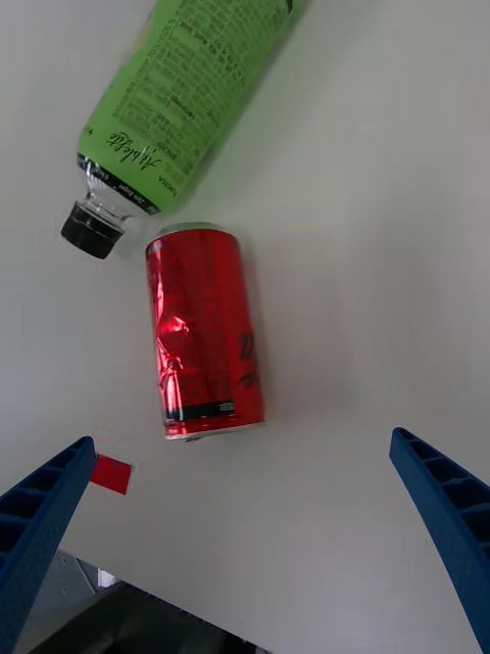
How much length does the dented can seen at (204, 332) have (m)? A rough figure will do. Maybe 0.10 meters.
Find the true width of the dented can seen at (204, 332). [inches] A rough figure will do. Close to 2 inches.
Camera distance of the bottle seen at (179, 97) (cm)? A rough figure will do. Roughly 21 centimeters from the viewpoint.
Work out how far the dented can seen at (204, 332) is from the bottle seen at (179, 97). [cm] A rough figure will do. 13 centimeters or so.
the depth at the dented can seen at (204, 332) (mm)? The depth is 190 millimeters.
